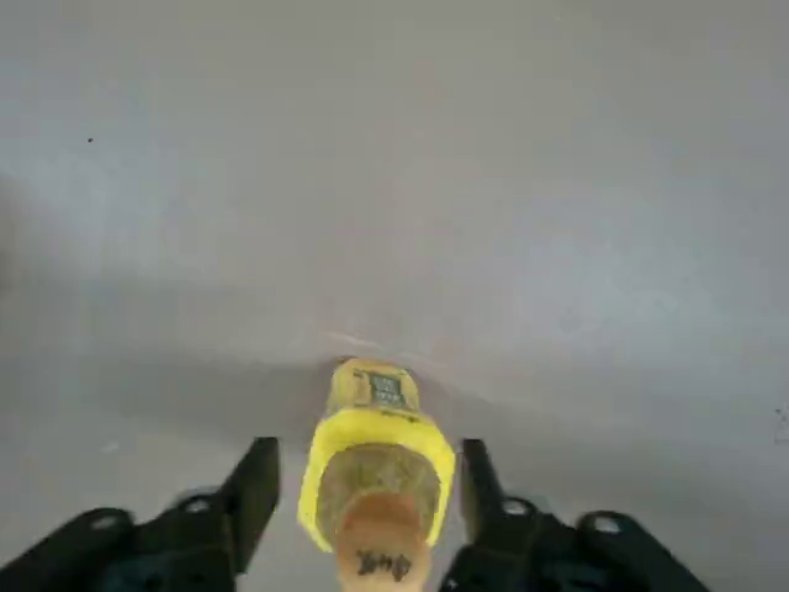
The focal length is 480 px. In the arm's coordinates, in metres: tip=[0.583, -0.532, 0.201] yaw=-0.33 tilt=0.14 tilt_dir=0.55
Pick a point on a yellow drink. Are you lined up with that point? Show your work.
Yellow drink: at (375, 449)
Going straight down, the gripper lands at: (370, 446)
Offset right in the image ≈ 0.002 m
Offset up in the image ≈ -0.003 m
Image right, in the arm's axes = (cos(yaw), sin(yaw)) = (cos(-0.33), sin(-0.33)) = (0.946, -0.324)
Image up, in the arm's axes = (-sin(yaw), cos(yaw)) = (0.324, 0.946)
Move = offset right · image right + offset up · image up = 0.002 · (0.946, -0.324) + (-0.003) · (0.324, 0.946) = (0.001, -0.003) m
New position = tip + move = (0.583, -0.532) + (0.001, -0.003) = (0.584, -0.535) m
Distance to move = √(0.001² + (-0.003)²) = 0.003 m
Lined up (within 0.02 m)? 0.003 < 0.02, so yes
